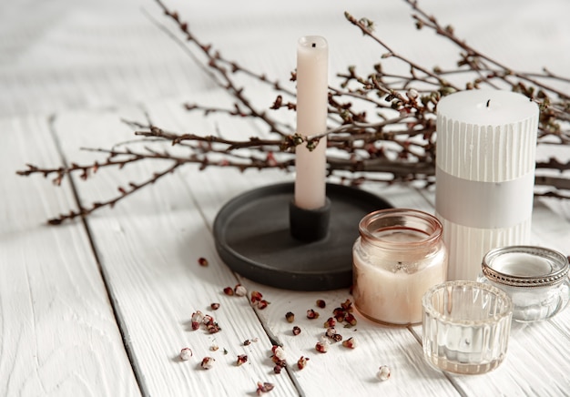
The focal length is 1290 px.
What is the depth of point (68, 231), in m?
1.00
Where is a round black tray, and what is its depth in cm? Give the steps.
Position in the image: (279, 250)
Edges: (216, 241), (391, 207)
Size in the image = √((391 − 216)² + (241 − 207)²) = 178 px
True size ≈ 13.1 cm
Distance from the camera = focal length × true size / size in the image = 1290 × 13.1 / 178 = 94.9 cm
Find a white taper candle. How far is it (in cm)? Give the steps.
Position in the image: (311, 121)
Edges: (310, 208), (313, 35)
Size in the image = √((313 − 310)² + (208 − 35)²) = 173 px
True size ≈ 12.0 cm
Distance from the camera = focal length × true size / size in the image = 1290 × 12.0 / 173 = 89.5 cm
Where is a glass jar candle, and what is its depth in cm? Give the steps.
Position in the image: (397, 264)
Edges: (381, 322), (411, 209)
Size in the image = √((411 − 381)² + (322 − 209)²) = 117 px
True size ≈ 7.7 cm
Distance from the camera = focal length × true size / size in the image = 1290 × 7.7 / 117 = 84.9 cm
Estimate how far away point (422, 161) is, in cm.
100.9
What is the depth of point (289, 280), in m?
0.89
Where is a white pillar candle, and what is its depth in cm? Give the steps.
Position in the image: (484, 174)
Edges: (473, 279), (492, 90)
Size in the image = √((492 − 473)² + (279 − 90)²) = 190 px
True size ≈ 12.6 cm
Distance from the camera = focal length × true size / size in the image = 1290 × 12.6 / 190 = 85.5 cm
